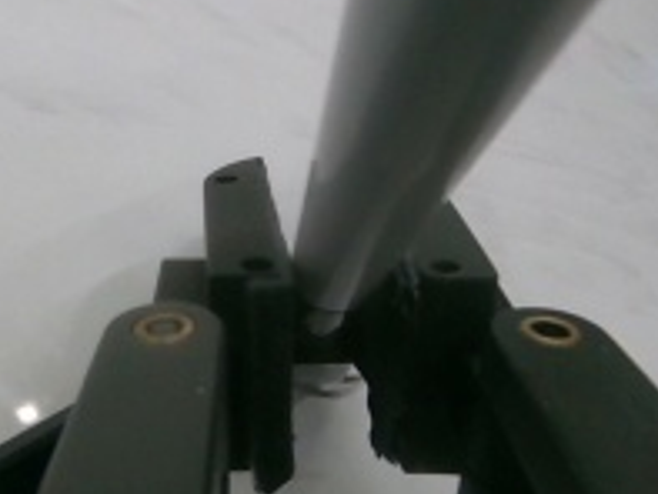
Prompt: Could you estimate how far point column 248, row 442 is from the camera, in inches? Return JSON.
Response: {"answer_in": 3.4}

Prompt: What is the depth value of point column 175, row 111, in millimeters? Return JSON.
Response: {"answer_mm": 128}

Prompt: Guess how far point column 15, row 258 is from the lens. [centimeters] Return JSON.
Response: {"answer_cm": 10.4}

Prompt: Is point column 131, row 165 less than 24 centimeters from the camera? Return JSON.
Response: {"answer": true}

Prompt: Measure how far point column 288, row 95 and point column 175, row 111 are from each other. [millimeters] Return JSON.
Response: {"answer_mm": 25}

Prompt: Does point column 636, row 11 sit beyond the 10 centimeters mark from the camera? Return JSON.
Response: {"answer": true}

